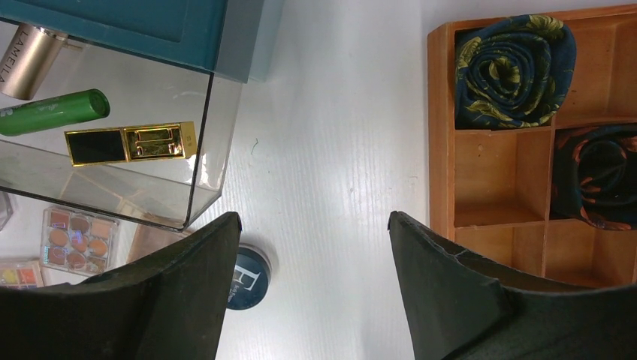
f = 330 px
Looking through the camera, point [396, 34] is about 30 centimeters away.
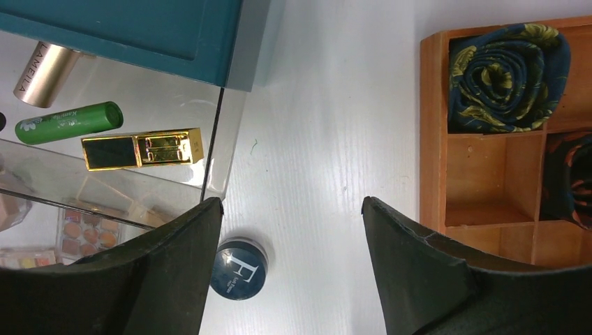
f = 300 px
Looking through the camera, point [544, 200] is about 27 centimeters away.
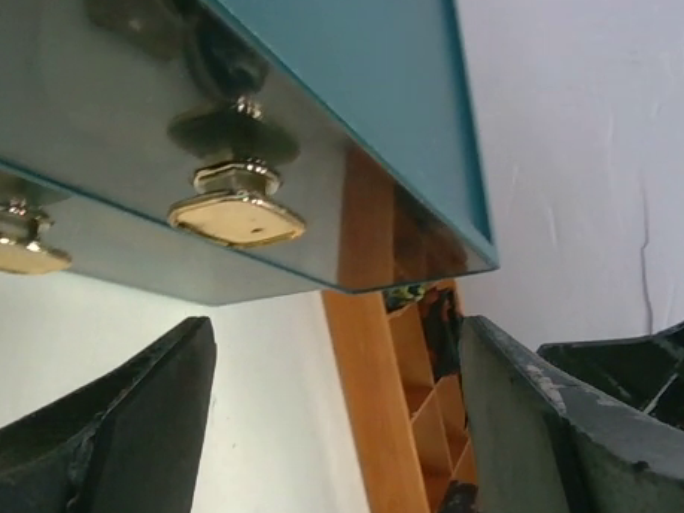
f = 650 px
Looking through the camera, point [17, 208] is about 19 centimeters away.
